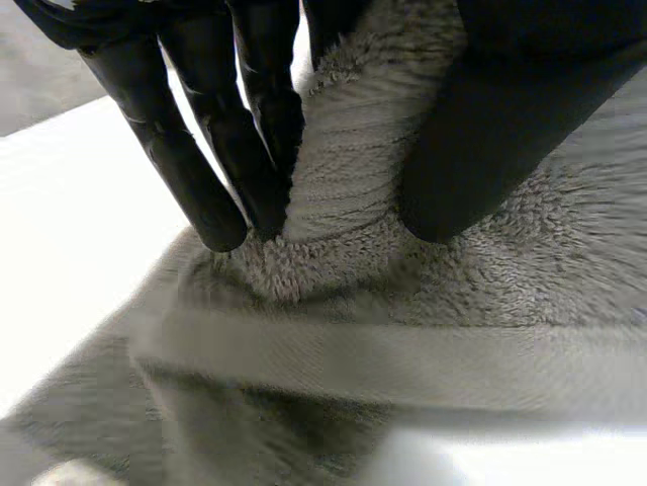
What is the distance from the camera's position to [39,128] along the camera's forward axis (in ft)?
1.66

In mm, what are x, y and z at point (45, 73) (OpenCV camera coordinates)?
(-369, -229, 522)

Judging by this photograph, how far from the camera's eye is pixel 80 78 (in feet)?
1.80

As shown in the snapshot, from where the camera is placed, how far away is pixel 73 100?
0.55 m

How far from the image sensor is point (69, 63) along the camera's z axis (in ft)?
1.75

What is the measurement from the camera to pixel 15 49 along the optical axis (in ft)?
1.62

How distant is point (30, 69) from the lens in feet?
1.67

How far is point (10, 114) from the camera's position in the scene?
513 mm

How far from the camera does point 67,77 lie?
1.766 ft

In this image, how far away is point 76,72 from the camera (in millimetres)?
543
